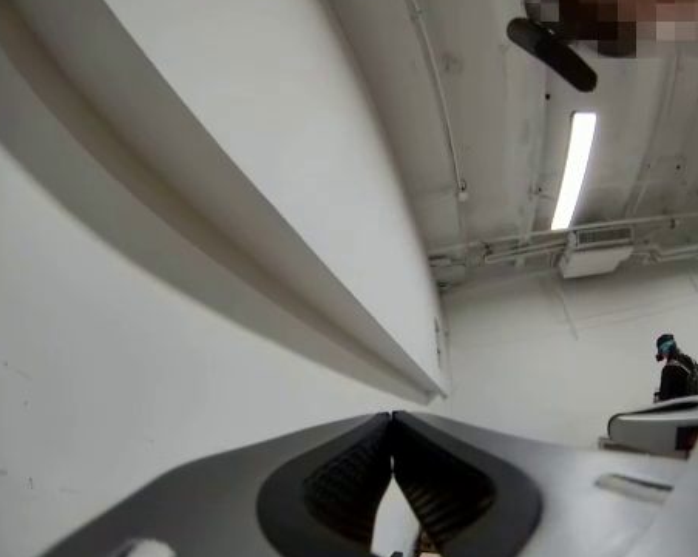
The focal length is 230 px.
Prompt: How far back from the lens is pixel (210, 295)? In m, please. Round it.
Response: 0.44 m

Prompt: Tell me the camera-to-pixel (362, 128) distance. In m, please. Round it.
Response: 1.09 m

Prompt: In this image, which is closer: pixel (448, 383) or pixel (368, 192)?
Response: pixel (368, 192)

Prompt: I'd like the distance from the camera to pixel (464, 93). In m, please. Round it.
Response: 1.48 m

